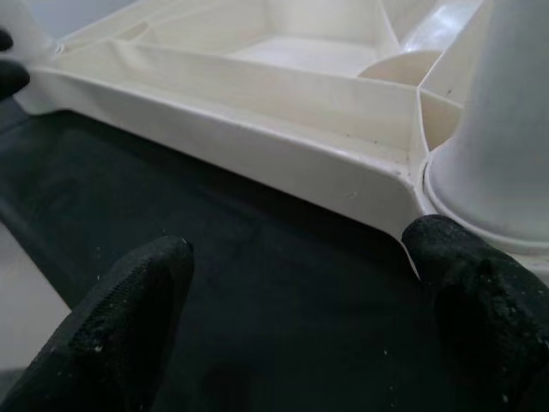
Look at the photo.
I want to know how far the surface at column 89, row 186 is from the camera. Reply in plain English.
About 22.1 cm from the camera.
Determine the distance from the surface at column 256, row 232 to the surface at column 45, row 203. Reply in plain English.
approx 14.6 cm
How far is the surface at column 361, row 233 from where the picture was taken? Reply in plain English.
About 15.2 cm.
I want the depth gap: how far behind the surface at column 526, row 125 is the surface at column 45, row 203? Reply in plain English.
I'd say 14.9 cm.
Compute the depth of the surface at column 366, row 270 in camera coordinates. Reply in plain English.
Maybe 13.9 cm.
